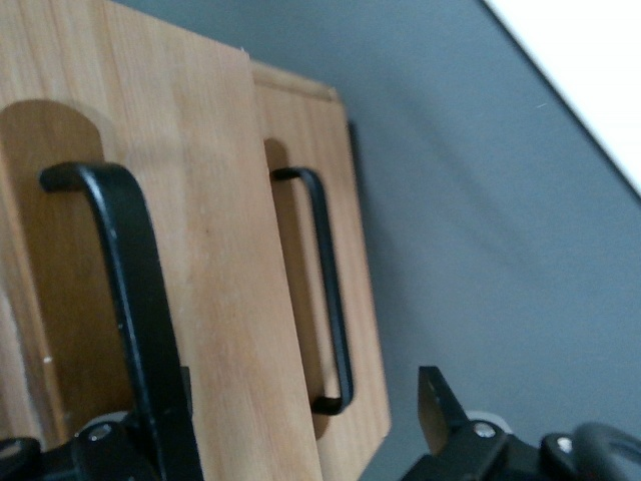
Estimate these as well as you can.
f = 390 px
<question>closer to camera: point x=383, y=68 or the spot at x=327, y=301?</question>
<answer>the spot at x=327, y=301</answer>
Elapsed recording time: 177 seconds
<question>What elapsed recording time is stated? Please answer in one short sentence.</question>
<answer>The stated elapsed recording time is 177 seconds.</answer>
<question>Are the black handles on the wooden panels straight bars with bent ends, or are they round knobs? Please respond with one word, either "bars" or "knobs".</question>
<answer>Bars</answer>
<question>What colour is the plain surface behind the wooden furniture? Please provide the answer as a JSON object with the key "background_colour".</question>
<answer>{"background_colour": "grey"}</answer>
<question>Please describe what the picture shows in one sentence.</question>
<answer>The picture shows a tilted close view of light wooden panels fitted with black handles, against a plain grey surface, with parts of a black gripper visible along the lower edge.</answer>
